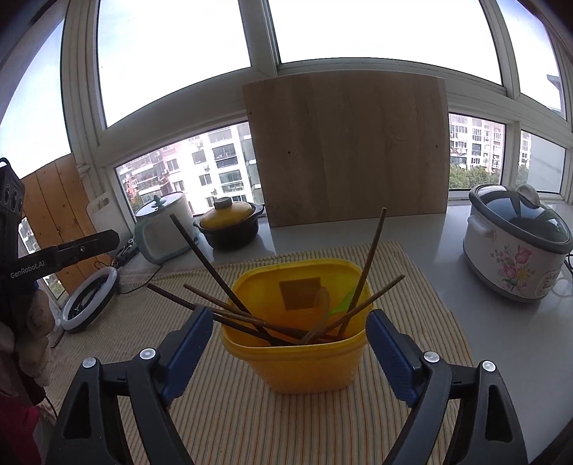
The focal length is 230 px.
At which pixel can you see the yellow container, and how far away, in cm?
(299, 338), 23.9 cm

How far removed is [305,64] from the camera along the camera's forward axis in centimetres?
50.3

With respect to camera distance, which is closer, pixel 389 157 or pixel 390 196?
pixel 389 157

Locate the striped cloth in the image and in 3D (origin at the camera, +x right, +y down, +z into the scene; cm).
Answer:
(227, 414), at (-7.9, 23.6, 21.8)

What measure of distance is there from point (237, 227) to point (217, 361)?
1.057 feet

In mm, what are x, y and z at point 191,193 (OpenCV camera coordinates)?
(-338, -144, 746)

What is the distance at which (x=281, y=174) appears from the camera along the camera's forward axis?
23.01 inches

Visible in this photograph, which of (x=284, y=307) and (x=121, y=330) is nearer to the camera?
(x=284, y=307)

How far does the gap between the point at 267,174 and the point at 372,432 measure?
58.6 centimetres

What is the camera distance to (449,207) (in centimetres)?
59.9

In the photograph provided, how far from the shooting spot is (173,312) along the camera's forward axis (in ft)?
1.317

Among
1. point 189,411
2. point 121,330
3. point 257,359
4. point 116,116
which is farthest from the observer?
point 116,116

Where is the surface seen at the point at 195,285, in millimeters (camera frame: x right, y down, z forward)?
(-206, 117, 471)

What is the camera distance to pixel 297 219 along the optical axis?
638 mm

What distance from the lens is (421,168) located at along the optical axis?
1.737 feet

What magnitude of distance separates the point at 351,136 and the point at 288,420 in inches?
23.20

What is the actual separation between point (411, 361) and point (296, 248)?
47.8cm

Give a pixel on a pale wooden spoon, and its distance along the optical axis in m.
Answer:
[319,303], 0.277 m

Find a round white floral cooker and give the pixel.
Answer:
(517, 245)

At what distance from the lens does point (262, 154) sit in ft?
1.853

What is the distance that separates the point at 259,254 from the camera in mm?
545

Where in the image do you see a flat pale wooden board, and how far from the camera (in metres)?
(348,146), 0.532 metres
